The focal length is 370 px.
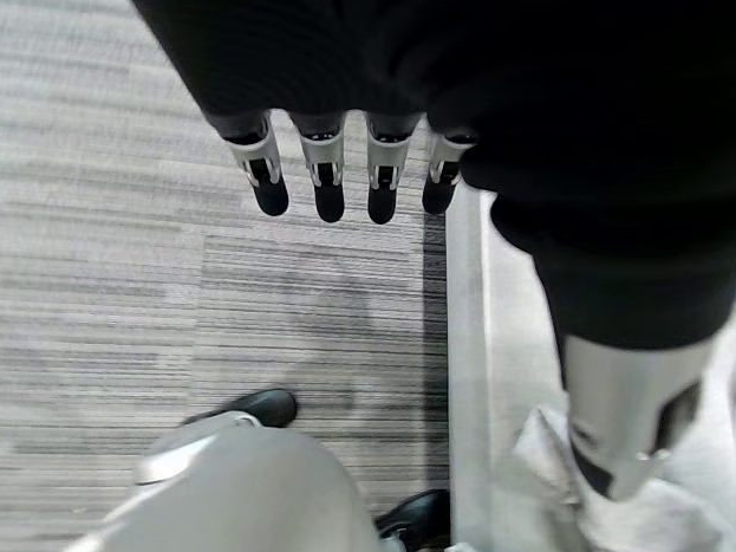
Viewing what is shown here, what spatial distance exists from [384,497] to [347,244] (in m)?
0.440

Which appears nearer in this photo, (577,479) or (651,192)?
(651,192)

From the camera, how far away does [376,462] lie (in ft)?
1.979

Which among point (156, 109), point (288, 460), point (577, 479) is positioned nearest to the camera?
point (288, 460)

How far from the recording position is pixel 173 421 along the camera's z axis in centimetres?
58.6

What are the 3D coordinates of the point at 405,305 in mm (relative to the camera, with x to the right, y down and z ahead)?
(69, 55, 671)

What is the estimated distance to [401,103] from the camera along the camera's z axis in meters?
0.080

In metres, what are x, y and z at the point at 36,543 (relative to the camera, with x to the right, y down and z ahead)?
(-0.494, 0.398, 0.531)

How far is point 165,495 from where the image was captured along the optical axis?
0.179 meters

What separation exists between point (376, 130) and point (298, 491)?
0.597ft

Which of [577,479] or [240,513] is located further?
[577,479]

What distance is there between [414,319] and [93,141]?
64.3 centimetres

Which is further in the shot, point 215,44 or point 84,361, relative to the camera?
point 84,361

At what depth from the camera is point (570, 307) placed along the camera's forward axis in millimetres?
64

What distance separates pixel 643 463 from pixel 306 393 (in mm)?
589

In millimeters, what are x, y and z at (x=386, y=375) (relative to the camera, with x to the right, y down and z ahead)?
(33, 176, 638)

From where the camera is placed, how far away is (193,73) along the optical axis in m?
0.078

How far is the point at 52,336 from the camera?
599 millimetres

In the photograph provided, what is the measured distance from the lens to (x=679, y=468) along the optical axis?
0.253 metres

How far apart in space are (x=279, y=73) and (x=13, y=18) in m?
1.013

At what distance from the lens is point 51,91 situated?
691mm

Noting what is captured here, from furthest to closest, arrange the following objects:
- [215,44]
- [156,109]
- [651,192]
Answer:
[156,109] → [215,44] → [651,192]

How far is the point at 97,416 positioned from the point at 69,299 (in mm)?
194
